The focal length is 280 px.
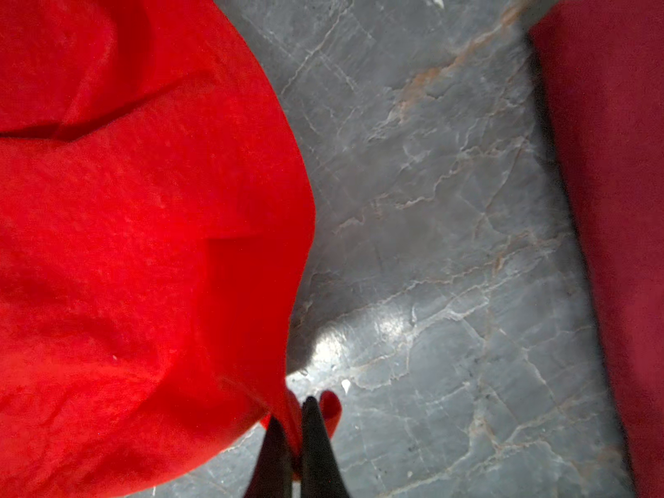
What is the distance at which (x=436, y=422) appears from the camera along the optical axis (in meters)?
0.157

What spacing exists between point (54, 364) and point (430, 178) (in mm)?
197

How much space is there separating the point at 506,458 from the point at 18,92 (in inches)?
11.35

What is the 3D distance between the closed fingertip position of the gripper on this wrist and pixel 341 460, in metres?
0.086

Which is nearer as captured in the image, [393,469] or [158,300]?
[158,300]

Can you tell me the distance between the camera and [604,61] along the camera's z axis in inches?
4.68

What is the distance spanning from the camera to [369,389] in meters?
0.150

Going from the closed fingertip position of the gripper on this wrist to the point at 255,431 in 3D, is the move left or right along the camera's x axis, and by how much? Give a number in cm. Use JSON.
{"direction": "left", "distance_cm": 2.9}

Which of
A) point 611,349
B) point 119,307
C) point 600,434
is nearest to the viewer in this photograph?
point 119,307

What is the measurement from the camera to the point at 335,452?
15.3cm

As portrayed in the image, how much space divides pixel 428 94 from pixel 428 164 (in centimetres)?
2.9

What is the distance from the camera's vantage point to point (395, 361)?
15.0cm

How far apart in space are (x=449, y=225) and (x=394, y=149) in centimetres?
4.4

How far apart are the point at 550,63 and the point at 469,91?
0.030 metres

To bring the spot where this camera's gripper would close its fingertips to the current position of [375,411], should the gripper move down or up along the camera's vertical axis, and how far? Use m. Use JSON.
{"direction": "down", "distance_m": 0.031}

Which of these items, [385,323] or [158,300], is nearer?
[158,300]

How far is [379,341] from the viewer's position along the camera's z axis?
147mm

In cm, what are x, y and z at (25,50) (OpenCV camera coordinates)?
(-12.7, -7.7, 10.1)

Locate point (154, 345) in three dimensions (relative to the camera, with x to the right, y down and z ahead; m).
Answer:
(-0.086, 0.043, 0.126)

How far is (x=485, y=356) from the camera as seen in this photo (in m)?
0.154

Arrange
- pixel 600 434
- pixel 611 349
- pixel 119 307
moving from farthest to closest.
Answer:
pixel 600 434, pixel 611 349, pixel 119 307

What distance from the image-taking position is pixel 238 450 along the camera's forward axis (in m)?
0.146

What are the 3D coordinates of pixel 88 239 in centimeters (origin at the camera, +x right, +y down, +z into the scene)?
(-10.7, -0.4, 11.1)

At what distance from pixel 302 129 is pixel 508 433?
0.602 feet

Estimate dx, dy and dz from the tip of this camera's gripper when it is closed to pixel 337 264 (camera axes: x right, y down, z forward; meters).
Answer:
(0.014, -0.043, 0.046)

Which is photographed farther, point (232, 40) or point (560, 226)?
point (560, 226)

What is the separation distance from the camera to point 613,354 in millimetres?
146
